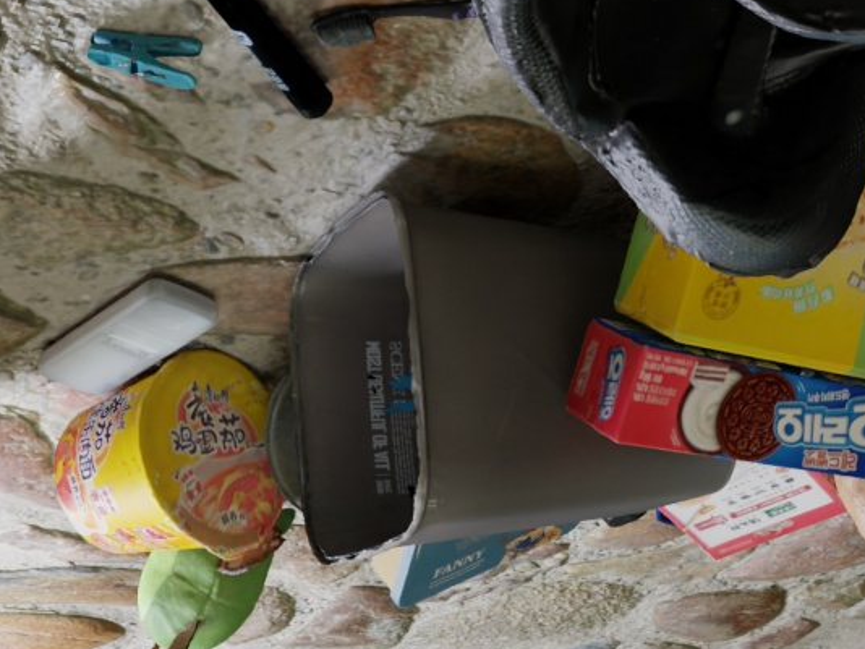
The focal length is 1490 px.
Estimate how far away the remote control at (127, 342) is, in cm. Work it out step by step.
Edges: (59, 383), (201, 289)
Actual span across the view ≈ 11.1 cm
Span in the image = sqrt((201 - 59)^2 + (383 - 289)^2) = 170 px
Depth = focal length * actual span / span in the image = 1490 * 11.1 / 170 = 97.3 cm
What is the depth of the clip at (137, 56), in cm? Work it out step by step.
Edges: (90, 37), (200, 54)
Actual span across the view ≈ 5.5 cm
Span in the image = sqrt((200 - 90)^2 + (54 - 37)^2) = 111 px
Depth = focal length * actual span / span in the image = 1490 * 5.5 / 111 = 73.8 cm
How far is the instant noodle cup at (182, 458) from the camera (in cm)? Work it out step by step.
Edges: (57, 494), (283, 495)
Actual span across the view ≈ 15.6 cm
Span in the image = sqrt((283 - 57)^2 + (495 - 494)^2) = 226 px
Depth = focal length * actual span / span in the image = 1490 * 15.6 / 226 = 102.8 cm
